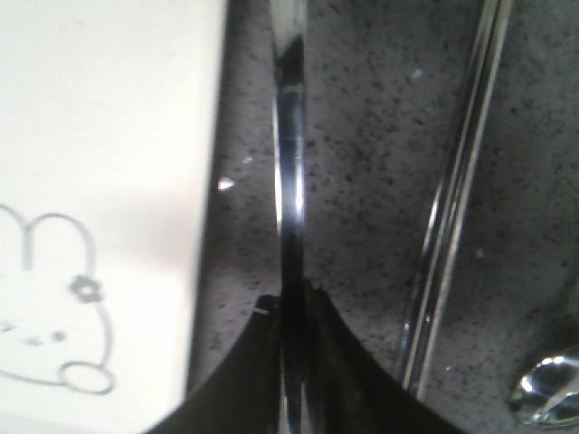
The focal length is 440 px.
Q1. What's the range from the camera to pixel (346, 169)?
A1. roughly 15 centimetres

Q2. Kindly provide the distance between pixel (60, 212) and pixel (476, 410).
A2. roughly 17 centimetres

Q3. distance from camera to pixel (60, 212)?
A3. roughly 15 centimetres

Q4. Is the separation between pixel (194, 306) and the camera under 13 centimetres?
A4. nope

